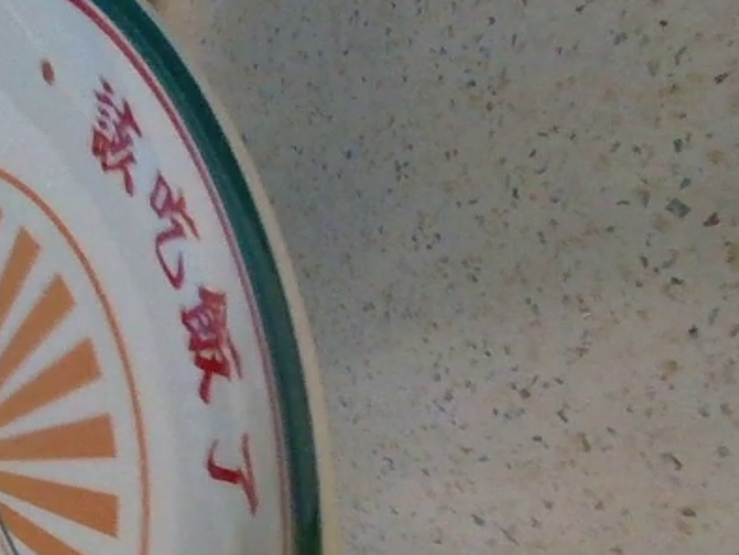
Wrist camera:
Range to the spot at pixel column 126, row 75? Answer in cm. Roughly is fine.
9 centimetres
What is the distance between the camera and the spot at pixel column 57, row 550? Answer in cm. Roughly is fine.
11 centimetres
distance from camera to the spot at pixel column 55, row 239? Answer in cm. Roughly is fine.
10 centimetres
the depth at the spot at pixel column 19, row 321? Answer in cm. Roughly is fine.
11 centimetres
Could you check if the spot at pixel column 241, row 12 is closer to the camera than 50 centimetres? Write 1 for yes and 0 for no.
1
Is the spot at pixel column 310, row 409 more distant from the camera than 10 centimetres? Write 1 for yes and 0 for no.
0
